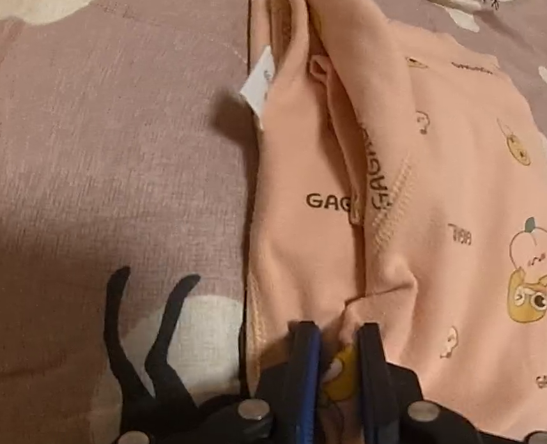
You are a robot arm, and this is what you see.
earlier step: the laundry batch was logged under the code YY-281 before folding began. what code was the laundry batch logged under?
the laundry batch was logged under YY-281.
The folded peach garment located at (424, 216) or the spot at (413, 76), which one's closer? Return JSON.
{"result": "folded peach garment located at (424, 216)"}
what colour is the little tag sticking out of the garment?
the little tag is white.
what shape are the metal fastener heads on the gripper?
round
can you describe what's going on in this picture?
a peach garment with little cartoon prints and lettering is lying on a mauve fabric with pale patches and dark shapes on it. a dark two-fingered gripper reaches in from the bottom, with its jaws either side of a fold in the garment.
